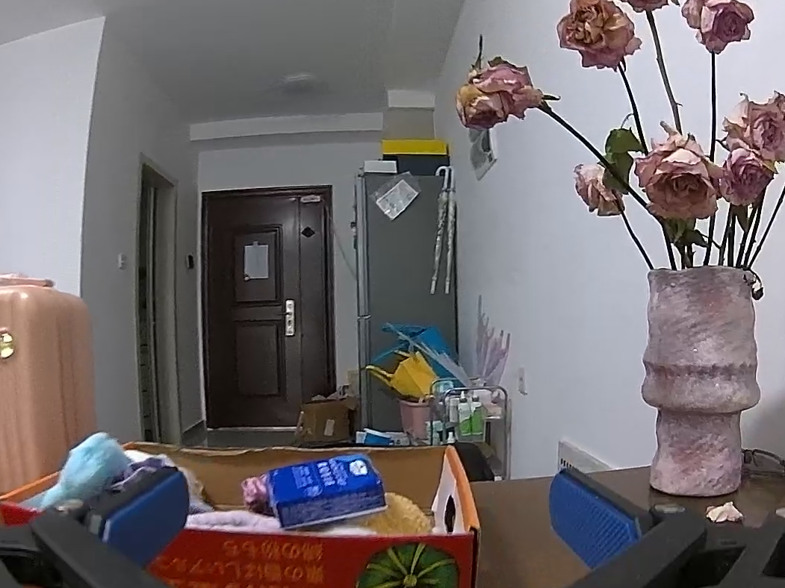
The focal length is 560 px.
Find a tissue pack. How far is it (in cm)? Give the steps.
Location: (326, 489)
Edge pixels: (266, 501), (381, 481)
Apparent span = sqrt((381 - 266)^2 + (501 - 481)^2) = 117 px
True span ≈ 7.8 cm
Distance = focal length * true span / apparent span = 560 * 7.8 / 117 = 37.3 cm
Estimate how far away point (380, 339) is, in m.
3.09
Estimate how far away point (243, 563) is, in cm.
30.2
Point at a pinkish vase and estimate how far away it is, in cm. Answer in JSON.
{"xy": [700, 382], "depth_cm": 48.4}
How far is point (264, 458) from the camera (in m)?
0.53
